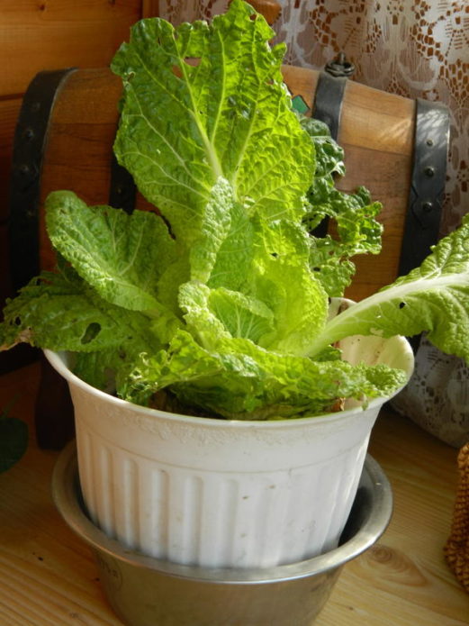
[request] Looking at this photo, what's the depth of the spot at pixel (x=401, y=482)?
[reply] Estimated at 96.4 cm.
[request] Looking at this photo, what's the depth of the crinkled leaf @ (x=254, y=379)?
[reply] Estimated at 65.3 cm.
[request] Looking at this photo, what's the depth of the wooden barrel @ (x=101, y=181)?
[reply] Estimated at 90.7 cm.
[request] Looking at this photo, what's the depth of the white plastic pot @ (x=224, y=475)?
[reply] Estimated at 68.1 cm.
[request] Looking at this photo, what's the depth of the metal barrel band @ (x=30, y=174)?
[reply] Estimated at 91.9 cm.
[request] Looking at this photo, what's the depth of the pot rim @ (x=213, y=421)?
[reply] Estimated at 65.0 cm.
